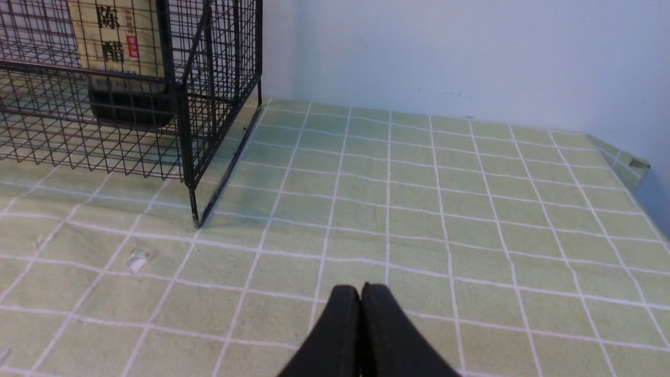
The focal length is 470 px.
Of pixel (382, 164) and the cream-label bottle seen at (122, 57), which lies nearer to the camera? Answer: cream-label bottle seen at (122, 57)
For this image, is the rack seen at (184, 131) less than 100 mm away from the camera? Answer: No
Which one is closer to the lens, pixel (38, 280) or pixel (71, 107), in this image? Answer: pixel (38, 280)
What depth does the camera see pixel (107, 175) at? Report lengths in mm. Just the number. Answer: 418
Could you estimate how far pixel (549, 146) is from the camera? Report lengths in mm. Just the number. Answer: 541
